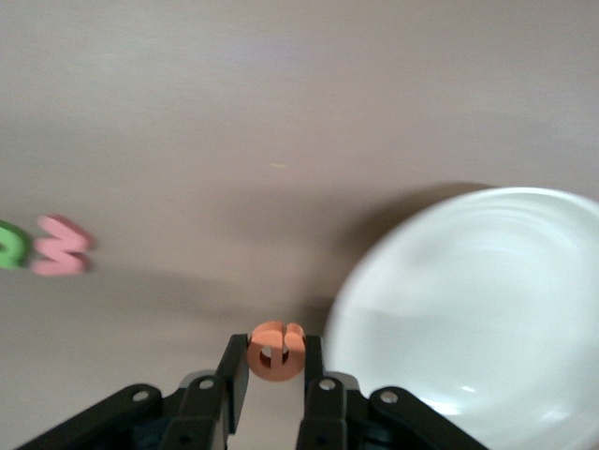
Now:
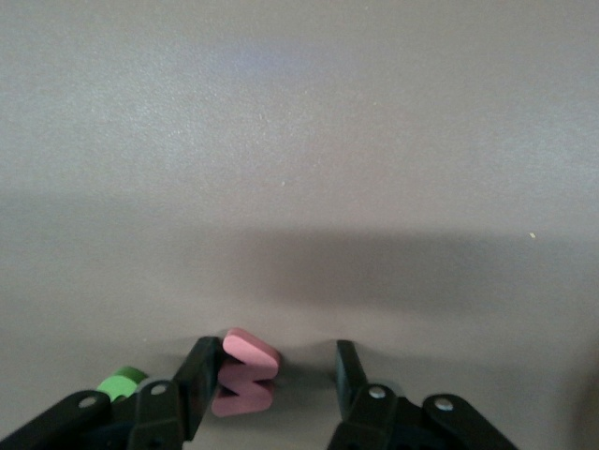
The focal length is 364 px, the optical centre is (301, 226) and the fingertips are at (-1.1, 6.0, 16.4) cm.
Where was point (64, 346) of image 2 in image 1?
out of view
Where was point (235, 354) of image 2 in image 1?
[52, 232]
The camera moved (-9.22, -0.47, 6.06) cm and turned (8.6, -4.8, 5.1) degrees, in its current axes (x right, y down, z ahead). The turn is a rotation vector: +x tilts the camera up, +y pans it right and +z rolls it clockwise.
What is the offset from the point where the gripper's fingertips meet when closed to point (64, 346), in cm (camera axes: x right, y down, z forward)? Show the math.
Match in image 1: out of view, so can't triangulate
Depth by eye ~ 15.5 cm
Right of the camera ~ -10.3 cm
Down from the camera ~ 5.2 cm
Offset = (right, down, depth) - fingertips = (-10.3, 5.2, 15.5) - (-1.1, 6.0, 16.4) = (-9.2, -0.8, -0.9) cm
Would the fingertips close on that exact spot? no
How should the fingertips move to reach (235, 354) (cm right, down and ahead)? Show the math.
Match in image 1: (52, 232)
Lens distortion: small
Without the rotation = (52, 232) rotated by (-8.6, 4.8, -5.1) degrees = (94, 306)
Disparity in x = 94 - 235 = -141 px
Pixels from centre = 94 - 301 = -207 px
Depth = (focal length * move right - pixels from centre * move ahead) / disparity = (364 * (-9.22) - (-207) * 6.06) / (-141) = (-3356.08 - (-1254.42)) / (-141) = -2101.66 / (-141) = 14.9 cm
Right of the camera = (x - centre x) * depth / focal length = (235 - 301) * 14.9 / 364 = -2.7 cm
Down from the camera = (y - centre y) * depth / focal length = (354 - 226) * 14.9 / 364 = 5.2 cm
Offset = (right, down, depth) - fingertips = (-2.7, 5.2, 14.9) - (-1.1, 6.0, 16.4) = (-1.6, -0.8, -1.5) cm
Would the fingertips close on that exact spot? yes
